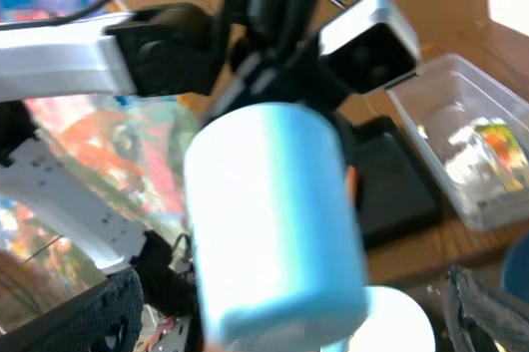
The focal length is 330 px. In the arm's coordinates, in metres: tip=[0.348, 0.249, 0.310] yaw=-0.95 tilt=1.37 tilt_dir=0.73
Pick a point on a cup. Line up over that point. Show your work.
Cup: pixel (279, 229)
Going straight down, the gripper lands at: (295, 308)
Error right in the image ≈ 0.001 m
Error up in the image ≈ 0.022 m
Image right, in the arm's axes = (cos(yaw), sin(yaw)) = (cos(-0.95), sin(-0.95)) = (0.582, -0.813)
Image up, in the arm's axes = (-sin(yaw), cos(yaw)) = (0.813, 0.582)
Move = error right × image right + error up × image up = 0.001 × (0.582, -0.813) + 0.022 × (0.813, 0.582) = (0.018, 0.012) m
Goal = tip + move = (0.348, 0.249) + (0.018, 0.012) = (0.366, 0.261) m
Length of the move = √(0.018² + 0.012²) = 0.022 m
Lined up before the move (within 0.02 m)? 0.022 ≥ 0.02, so no
